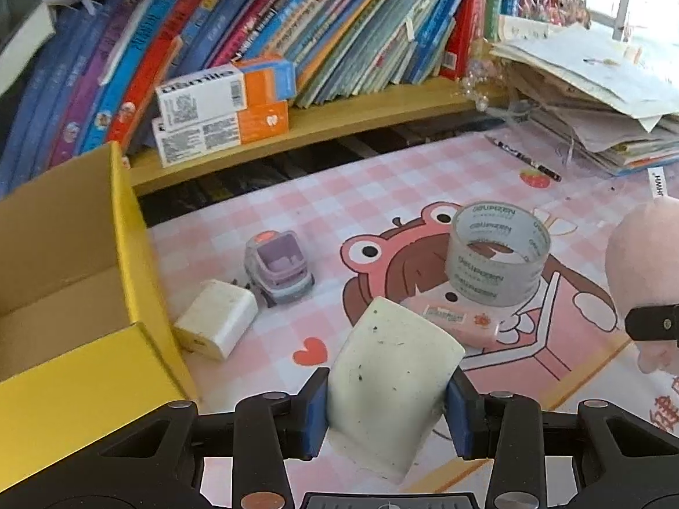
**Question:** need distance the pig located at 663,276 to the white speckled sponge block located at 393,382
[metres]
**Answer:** 0.17 m.

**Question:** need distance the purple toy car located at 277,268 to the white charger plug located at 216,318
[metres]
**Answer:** 0.06 m.

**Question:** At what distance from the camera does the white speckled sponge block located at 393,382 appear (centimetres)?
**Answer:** 13 cm.

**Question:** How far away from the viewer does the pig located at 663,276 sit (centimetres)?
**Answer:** 21 cm.

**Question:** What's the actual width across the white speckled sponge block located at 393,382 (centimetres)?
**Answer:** 4 cm.

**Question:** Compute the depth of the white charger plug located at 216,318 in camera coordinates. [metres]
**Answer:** 0.28 m.

